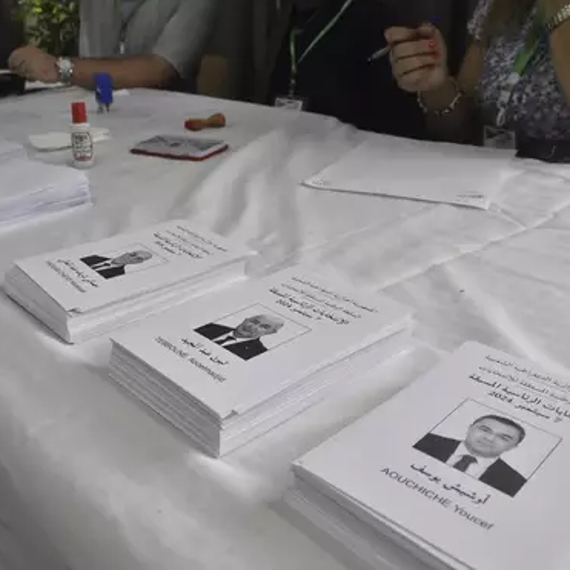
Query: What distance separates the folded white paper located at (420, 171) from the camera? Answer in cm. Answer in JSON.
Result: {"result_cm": 110.7}
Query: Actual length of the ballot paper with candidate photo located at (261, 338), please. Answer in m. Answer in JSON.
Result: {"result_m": 0.219}
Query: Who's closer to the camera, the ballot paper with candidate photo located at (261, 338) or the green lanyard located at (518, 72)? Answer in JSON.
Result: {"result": "ballot paper with candidate photo"}
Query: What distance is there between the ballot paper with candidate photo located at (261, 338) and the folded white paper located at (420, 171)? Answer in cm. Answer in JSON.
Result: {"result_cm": 45.6}
